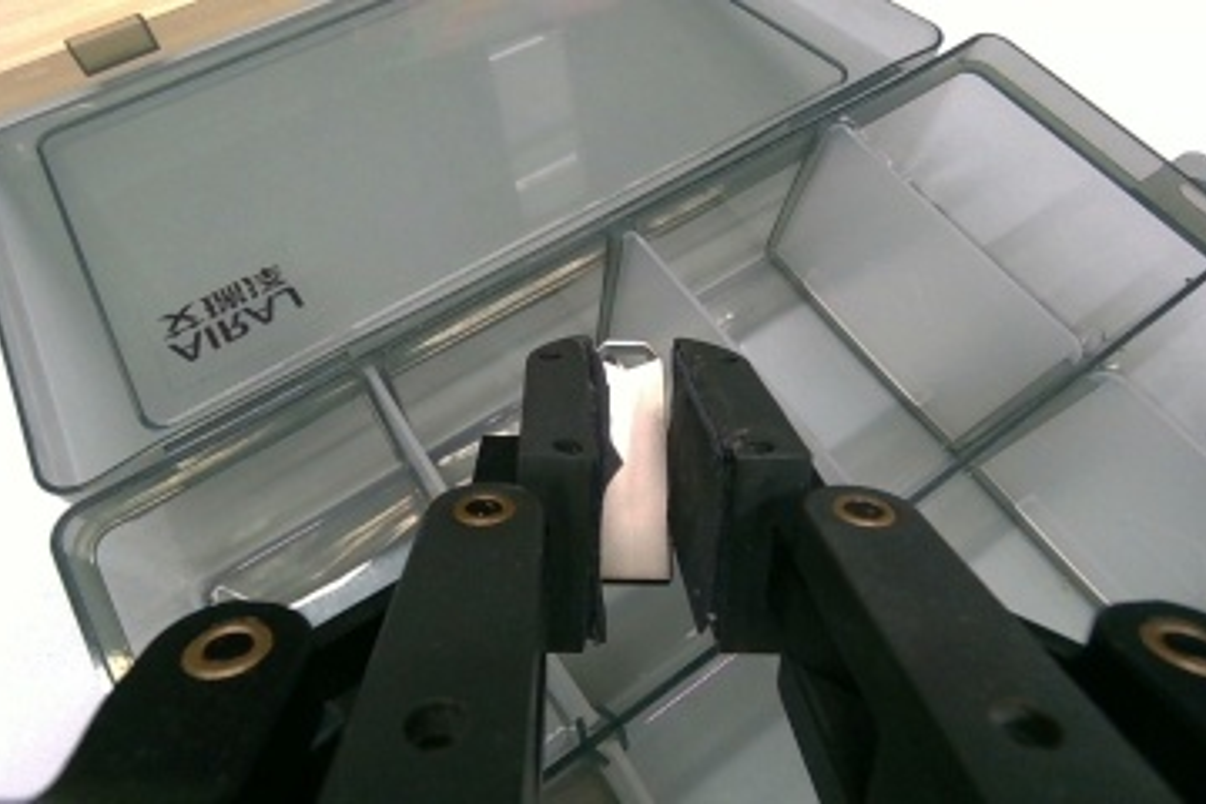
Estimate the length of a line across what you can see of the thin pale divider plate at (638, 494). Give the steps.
True size ≈ 3.0 cm
Edges: (636, 366), (636, 581)
Size in the image = 581 − 366 = 215 px
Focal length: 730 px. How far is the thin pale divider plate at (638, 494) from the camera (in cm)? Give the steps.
Distance from the camera = focal length × true size ÷ size in the image = 730 × 3.0 ÷ 215 = 10.2 cm
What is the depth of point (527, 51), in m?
0.201
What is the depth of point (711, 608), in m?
0.083
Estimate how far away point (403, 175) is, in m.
0.178
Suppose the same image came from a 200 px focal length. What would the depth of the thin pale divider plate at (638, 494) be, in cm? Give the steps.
Distance from the camera = focal length × true size ÷ size in the image = 200 × 3.0 ÷ 215 = 2.8 cm
